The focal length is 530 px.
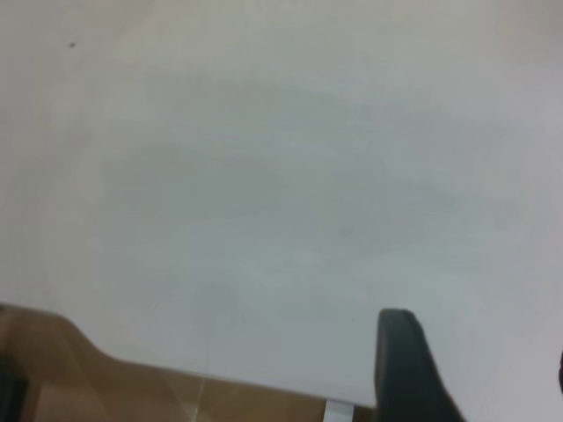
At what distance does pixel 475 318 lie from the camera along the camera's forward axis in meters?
0.420

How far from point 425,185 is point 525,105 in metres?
0.128

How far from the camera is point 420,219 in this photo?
44.9 cm

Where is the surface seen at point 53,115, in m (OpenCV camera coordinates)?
(-0.198, -0.089, 0.479)

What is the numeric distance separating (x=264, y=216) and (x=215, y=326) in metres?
0.098

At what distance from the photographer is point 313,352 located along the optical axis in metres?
0.408

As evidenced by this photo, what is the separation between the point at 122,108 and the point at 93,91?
0.032 metres

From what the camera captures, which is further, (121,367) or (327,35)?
(327,35)

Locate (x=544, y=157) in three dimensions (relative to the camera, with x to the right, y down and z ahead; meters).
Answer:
(0.234, -0.051, 0.472)

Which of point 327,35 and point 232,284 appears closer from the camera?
point 232,284

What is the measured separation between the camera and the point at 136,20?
51.8 centimetres

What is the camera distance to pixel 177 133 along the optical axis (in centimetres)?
47.5

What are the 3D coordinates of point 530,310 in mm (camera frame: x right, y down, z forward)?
(198, 75, 423)

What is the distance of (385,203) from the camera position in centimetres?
45.3

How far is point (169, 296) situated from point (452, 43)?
1.160ft

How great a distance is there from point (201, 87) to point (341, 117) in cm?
13.1

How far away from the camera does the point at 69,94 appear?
19.17 inches

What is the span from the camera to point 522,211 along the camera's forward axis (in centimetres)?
45.3

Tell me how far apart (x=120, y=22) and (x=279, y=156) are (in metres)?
0.208

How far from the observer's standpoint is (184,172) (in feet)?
1.512
